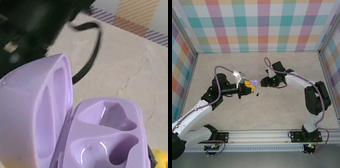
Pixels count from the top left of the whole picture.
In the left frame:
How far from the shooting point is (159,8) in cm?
73.0

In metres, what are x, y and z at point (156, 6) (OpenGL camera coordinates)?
(0.171, 0.184, -0.729)

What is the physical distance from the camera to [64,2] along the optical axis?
0.245 metres

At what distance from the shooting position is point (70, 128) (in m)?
0.081

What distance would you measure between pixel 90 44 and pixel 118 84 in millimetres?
115

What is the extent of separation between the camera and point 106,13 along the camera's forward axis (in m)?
0.785

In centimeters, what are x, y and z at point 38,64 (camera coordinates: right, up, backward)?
(-1.2, 0.5, -8.2)

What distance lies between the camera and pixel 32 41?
0.817 feet

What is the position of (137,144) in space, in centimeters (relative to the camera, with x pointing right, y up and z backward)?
(1.3, -1.4, -7.5)

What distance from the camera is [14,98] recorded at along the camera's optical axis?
6.7 centimetres

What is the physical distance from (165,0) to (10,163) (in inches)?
27.93

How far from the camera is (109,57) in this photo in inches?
24.41

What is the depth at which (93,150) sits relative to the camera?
2.95 inches

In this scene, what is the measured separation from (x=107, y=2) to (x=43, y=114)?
0.729 metres

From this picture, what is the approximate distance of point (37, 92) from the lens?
0.221ft
